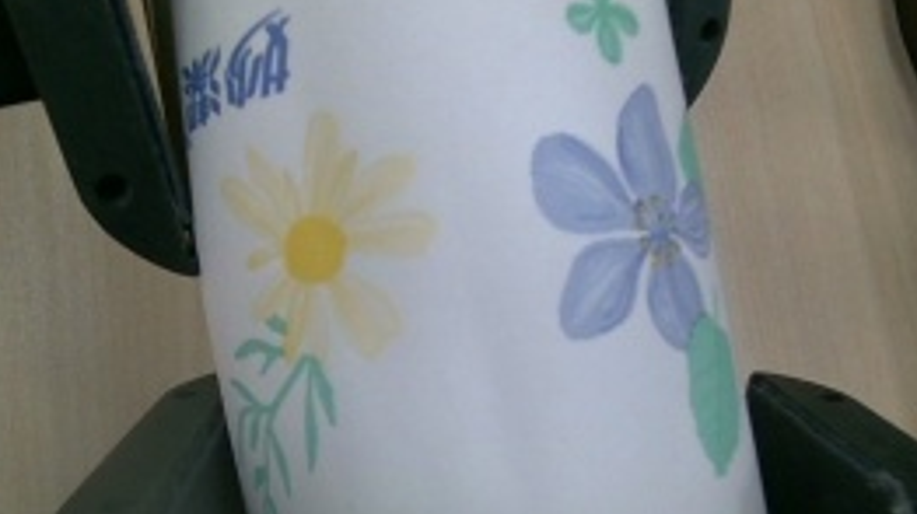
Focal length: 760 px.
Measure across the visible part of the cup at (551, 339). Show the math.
Actual span: about 4.2 cm
Edge pixels: (226, 393), (727, 311)
Span in the image = sqrt((727 - 226)^2 + (393 - 311)^2) = 508 px
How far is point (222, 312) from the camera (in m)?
0.06
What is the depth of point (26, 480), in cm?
12.6
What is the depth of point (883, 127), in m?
0.16
